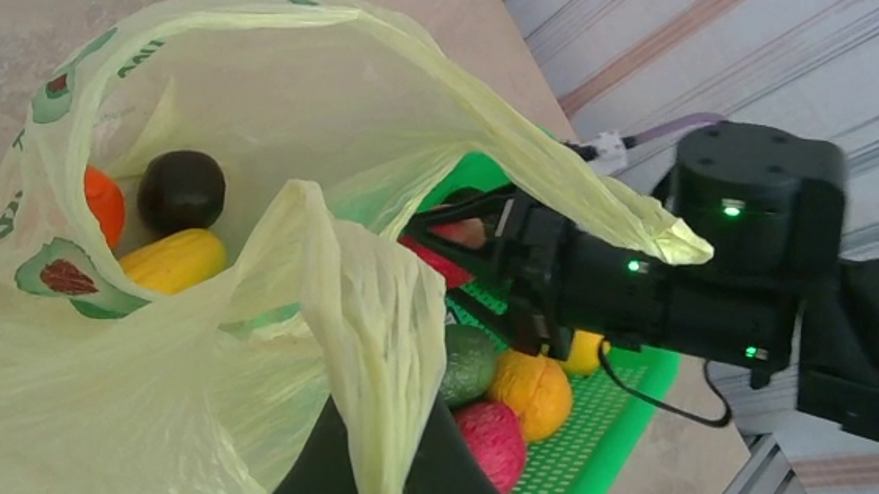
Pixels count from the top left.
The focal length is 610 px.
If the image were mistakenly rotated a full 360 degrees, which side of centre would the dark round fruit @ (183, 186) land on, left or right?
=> Left.
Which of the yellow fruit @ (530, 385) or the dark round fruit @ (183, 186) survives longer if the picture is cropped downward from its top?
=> The yellow fruit.
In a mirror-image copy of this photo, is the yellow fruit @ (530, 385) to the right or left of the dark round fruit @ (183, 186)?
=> Left.
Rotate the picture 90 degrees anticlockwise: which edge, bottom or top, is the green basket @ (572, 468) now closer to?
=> Top.
